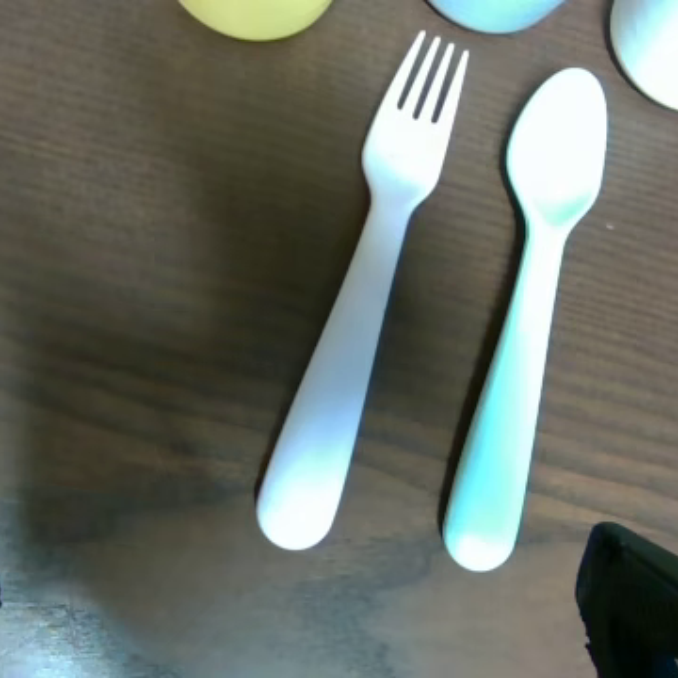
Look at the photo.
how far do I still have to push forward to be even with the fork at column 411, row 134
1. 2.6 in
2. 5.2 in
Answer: 2
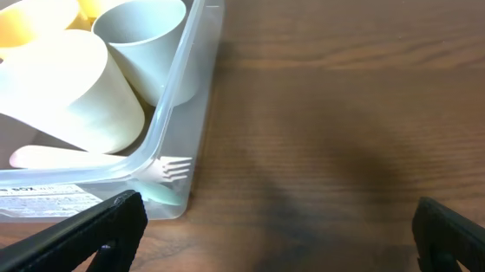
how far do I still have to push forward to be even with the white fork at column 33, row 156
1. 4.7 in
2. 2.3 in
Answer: 1
